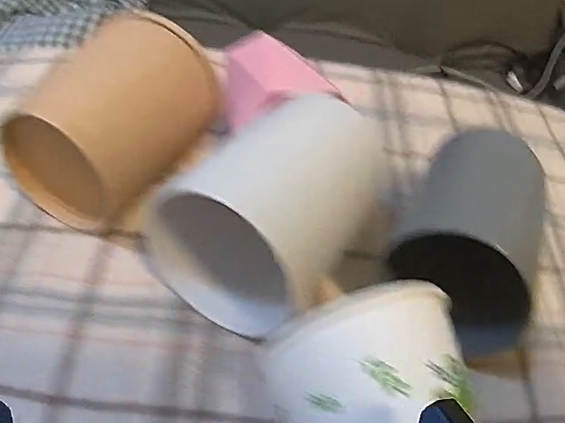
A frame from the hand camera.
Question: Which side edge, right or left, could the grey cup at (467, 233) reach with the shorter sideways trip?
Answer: Right.

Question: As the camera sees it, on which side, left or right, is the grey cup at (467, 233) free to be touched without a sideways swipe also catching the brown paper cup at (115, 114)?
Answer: Right.

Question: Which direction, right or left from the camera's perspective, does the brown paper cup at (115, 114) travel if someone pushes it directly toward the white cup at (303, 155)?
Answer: Right.

